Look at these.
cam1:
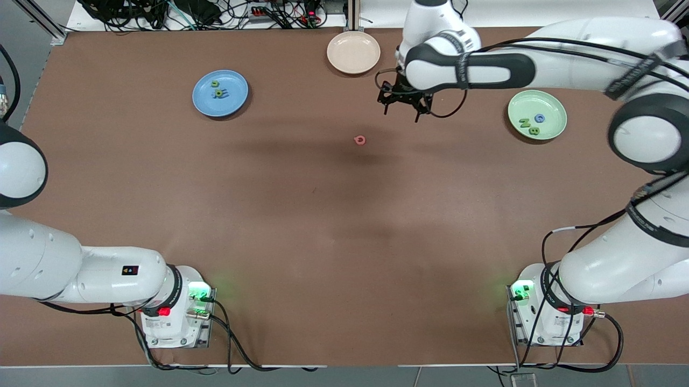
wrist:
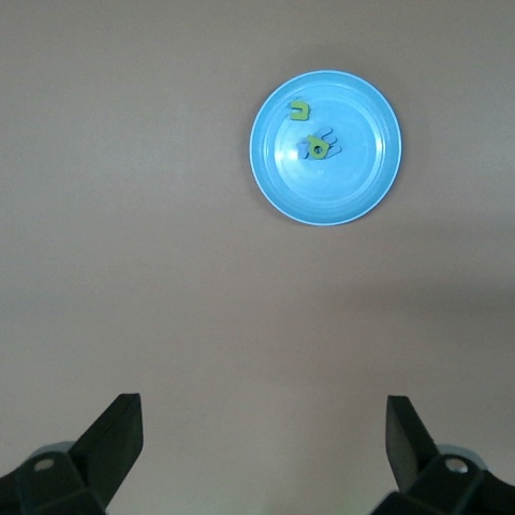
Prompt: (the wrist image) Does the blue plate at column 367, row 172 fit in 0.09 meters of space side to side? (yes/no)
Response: no

